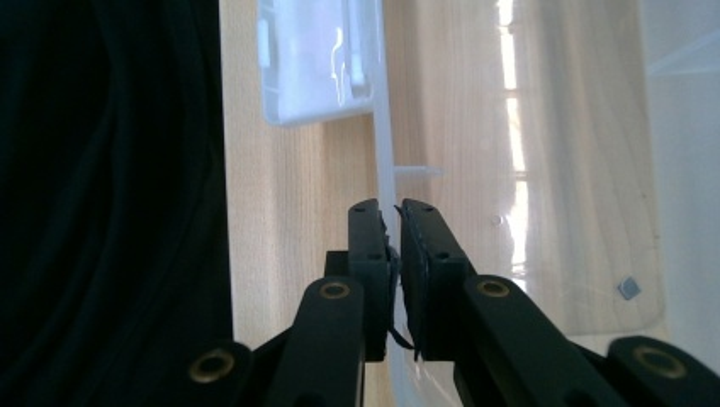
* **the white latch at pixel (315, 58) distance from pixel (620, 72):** 0.195m
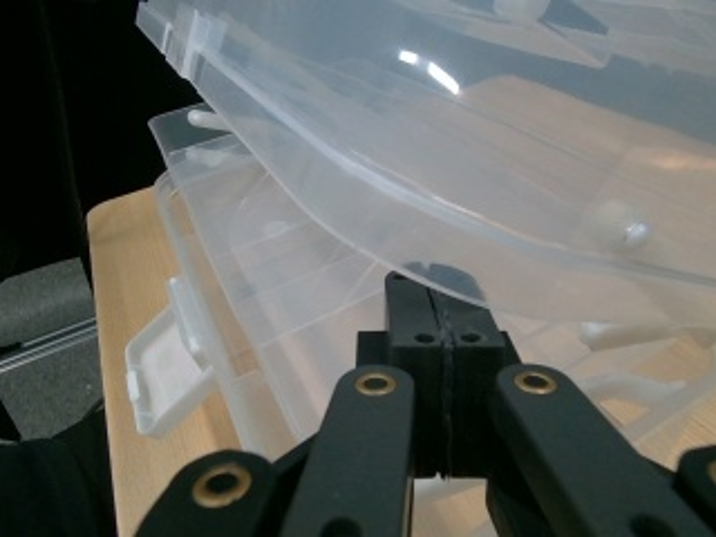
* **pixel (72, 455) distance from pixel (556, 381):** 0.401m
